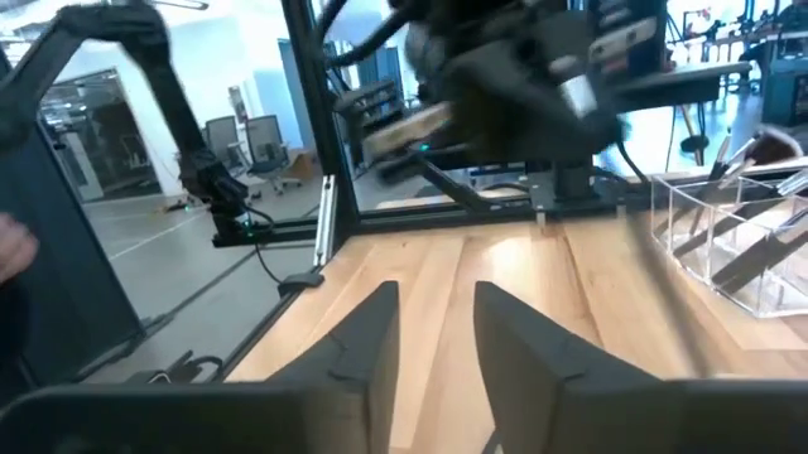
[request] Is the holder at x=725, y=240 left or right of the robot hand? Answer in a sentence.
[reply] Compared with the jaws, the holder at x=725, y=240 is off to the right.
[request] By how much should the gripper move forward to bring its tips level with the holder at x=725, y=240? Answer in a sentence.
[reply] In the pointing direction, the distance still to close between the jaws and the holder at x=725, y=240 is 24 cm.
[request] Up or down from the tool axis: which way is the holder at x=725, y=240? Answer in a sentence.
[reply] To aim directly at the holder at x=725, y=240, the end effector must shift, in its own frame, down.
